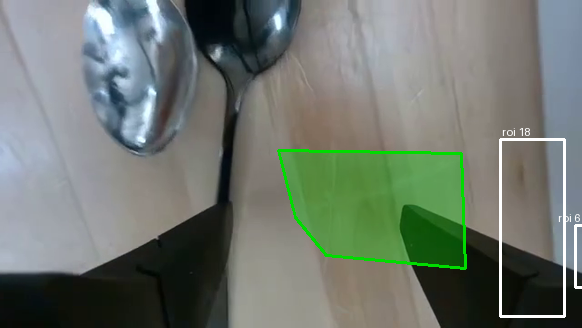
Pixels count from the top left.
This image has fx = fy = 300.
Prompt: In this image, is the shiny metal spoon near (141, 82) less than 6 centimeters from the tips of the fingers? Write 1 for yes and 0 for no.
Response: 0

